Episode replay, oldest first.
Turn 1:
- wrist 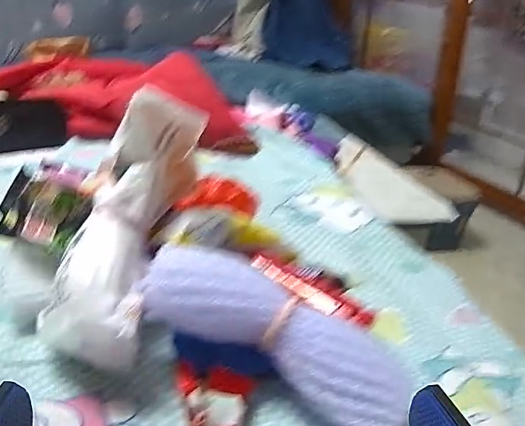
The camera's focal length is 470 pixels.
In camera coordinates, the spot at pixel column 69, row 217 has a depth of 0.273 m.
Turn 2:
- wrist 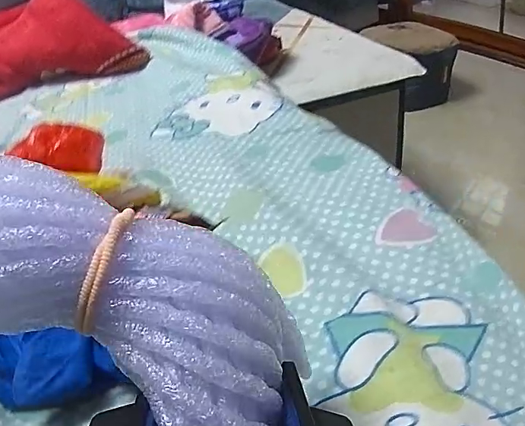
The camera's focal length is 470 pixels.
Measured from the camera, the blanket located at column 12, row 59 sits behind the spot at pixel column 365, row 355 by 0.306 m.
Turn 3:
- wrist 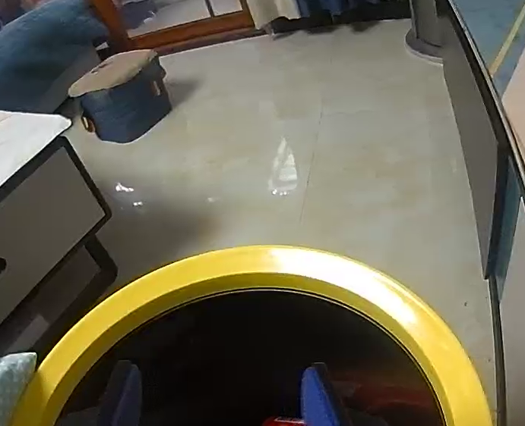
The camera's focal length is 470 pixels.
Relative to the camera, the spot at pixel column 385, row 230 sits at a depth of 0.983 m.
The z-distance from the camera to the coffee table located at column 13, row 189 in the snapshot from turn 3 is 0.770 m.
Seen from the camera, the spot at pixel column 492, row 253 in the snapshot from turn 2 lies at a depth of 0.974 m.
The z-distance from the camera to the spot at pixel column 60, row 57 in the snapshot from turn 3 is 1.896 m.
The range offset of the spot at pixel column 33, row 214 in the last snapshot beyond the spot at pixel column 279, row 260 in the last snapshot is 0.548 m.
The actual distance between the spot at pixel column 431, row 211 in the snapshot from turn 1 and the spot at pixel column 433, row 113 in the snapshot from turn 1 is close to 1.731 m.
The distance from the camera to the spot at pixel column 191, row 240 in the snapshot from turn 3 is 1.118 m.
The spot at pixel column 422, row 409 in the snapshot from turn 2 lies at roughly 0.145 m from the camera.
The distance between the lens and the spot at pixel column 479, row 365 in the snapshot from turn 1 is 0.267 m.
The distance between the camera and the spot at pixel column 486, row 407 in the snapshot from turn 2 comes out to 0.148 m.
